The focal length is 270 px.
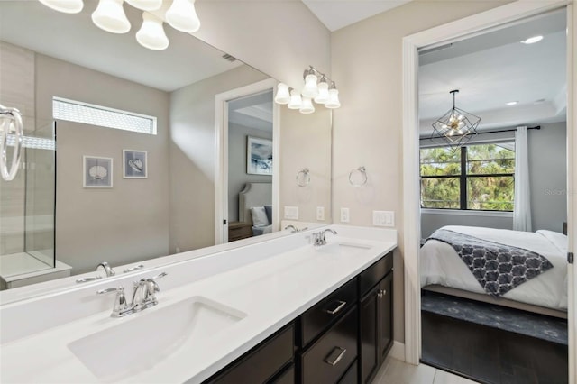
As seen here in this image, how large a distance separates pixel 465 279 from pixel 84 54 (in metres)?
3.60

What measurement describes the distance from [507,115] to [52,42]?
19.6ft

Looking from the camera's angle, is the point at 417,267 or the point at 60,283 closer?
the point at 60,283

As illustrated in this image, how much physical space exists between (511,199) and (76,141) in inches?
252

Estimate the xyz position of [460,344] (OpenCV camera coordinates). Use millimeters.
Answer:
(1410, 1254, 2221)

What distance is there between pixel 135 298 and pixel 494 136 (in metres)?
6.28

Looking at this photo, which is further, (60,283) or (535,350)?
(535,350)

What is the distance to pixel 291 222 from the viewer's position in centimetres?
207

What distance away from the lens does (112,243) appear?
40.8 inches

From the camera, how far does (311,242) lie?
214 cm

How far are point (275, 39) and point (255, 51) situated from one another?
0.25 m

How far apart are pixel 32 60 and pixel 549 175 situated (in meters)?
6.46

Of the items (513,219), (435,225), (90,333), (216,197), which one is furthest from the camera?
(435,225)

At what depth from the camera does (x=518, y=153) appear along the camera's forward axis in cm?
480

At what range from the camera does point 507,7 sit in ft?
5.50

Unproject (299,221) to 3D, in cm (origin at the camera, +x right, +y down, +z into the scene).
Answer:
(9, 23, 212)

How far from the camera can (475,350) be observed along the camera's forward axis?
7.03 ft

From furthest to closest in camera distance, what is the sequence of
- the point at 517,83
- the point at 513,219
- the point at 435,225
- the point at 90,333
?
the point at 435,225, the point at 513,219, the point at 517,83, the point at 90,333

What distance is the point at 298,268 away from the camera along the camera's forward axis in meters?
1.51

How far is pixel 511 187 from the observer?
5.05 metres

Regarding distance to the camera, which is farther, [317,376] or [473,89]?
[473,89]

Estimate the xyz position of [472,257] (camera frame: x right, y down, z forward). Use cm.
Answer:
(200, 71, 293)

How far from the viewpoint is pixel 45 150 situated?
2.81ft
